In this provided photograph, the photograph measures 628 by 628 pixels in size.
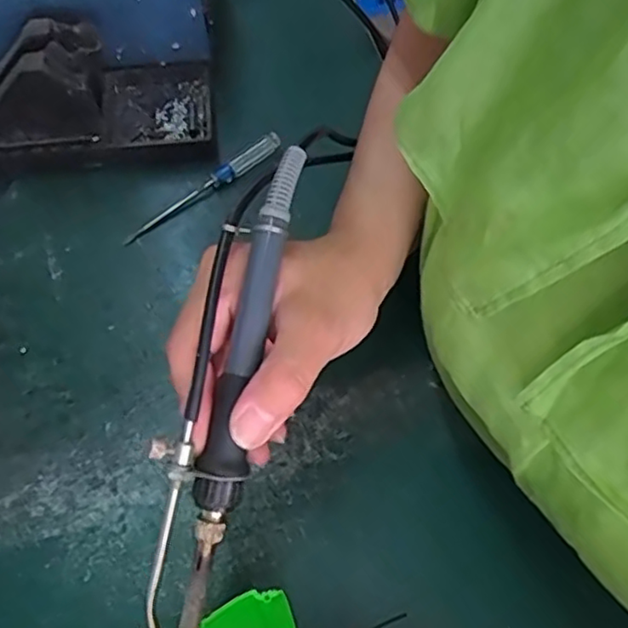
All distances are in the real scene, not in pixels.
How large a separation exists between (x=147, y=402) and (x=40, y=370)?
0.066 meters

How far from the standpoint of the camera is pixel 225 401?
0.255 metres

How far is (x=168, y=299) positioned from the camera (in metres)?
0.383

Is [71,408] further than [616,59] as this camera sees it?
Yes

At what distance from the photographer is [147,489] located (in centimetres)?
32.8

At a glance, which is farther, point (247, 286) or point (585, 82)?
point (247, 286)

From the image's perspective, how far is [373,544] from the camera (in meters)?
0.314

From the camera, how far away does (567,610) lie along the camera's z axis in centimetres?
30.1

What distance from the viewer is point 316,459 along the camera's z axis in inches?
13.15

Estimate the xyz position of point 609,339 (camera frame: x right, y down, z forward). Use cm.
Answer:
(9.8, 0.9, 21.9)

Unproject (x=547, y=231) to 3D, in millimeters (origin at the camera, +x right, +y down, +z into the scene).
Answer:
(81, -28, 227)

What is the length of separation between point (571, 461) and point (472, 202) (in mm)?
104

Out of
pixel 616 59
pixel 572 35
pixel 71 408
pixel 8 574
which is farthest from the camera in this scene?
pixel 71 408

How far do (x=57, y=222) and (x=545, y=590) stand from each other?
0.346 metres

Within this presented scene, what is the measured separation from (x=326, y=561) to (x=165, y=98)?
327mm

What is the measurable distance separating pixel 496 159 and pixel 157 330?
215mm

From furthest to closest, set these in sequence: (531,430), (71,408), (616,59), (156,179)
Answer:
(156,179)
(71,408)
(531,430)
(616,59)

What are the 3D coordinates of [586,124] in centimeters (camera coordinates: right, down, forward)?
(8.4, -5.9, 20.4)

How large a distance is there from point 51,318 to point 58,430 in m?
0.071

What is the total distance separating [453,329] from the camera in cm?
28.3

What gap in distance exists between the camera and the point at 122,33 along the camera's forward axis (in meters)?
0.435

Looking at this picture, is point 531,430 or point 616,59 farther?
point 531,430

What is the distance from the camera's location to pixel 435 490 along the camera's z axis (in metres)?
0.328
